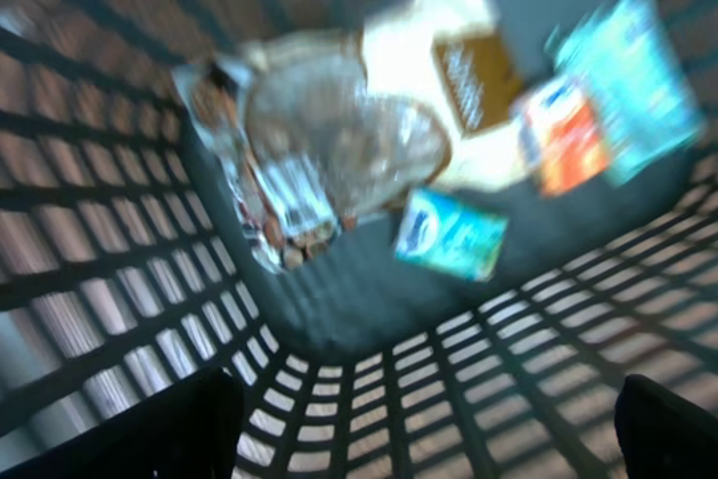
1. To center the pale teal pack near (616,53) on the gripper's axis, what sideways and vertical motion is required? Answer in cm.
13.9 cm to the right, 5.7 cm up
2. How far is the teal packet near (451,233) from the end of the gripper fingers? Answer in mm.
approximately 220 mm
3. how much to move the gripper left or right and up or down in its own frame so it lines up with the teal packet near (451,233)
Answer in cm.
2.0 cm to the right, 6.0 cm down
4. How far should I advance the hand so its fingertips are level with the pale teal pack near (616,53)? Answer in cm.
approximately 26.8 cm
